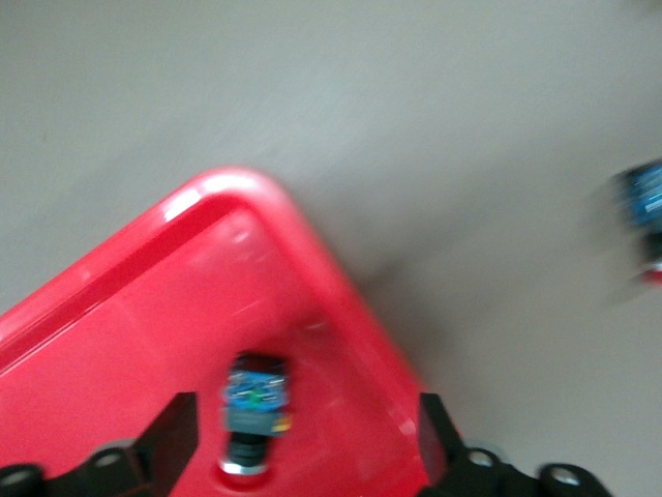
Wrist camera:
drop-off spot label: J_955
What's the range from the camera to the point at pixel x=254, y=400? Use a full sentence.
By my estimate, the point at pixel x=254, y=400 is 0.227 metres from the camera.
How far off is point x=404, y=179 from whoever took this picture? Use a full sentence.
From where the picture was taken, point x=404, y=179 is about 0.249 metres away.
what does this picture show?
a blurry view of black gripper fingers over a red tray holding a small blue and black object, with another similar one off to the right on a grey surface.
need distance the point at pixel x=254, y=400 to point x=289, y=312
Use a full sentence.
The vector from the point at pixel x=254, y=400 to point x=289, y=312 has a length of 0.056 metres.
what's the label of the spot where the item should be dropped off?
J_955
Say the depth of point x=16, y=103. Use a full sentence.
Point x=16, y=103 is at a depth of 0.227 metres.
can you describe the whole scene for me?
a bright red tray with a rounded corner sits on a plain grey surface, with a small blue and black item inside it. a similar item is partly visible at the right edge, outside the tray. black gripper fingers reach in from the bottom, and the picture is a bit blurry.
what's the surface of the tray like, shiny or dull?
smooth and shiny
